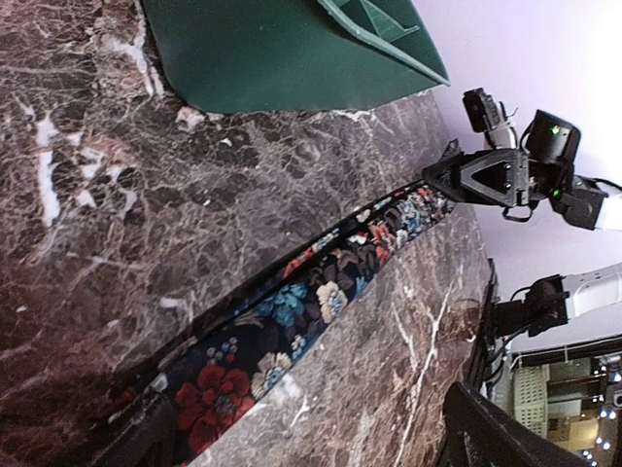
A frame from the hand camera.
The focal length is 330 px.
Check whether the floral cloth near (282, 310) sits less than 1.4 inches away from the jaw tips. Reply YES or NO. NO
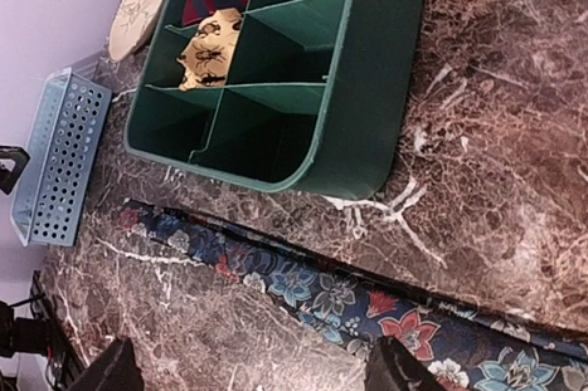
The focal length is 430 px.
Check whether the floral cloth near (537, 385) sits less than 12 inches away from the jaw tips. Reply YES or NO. YES
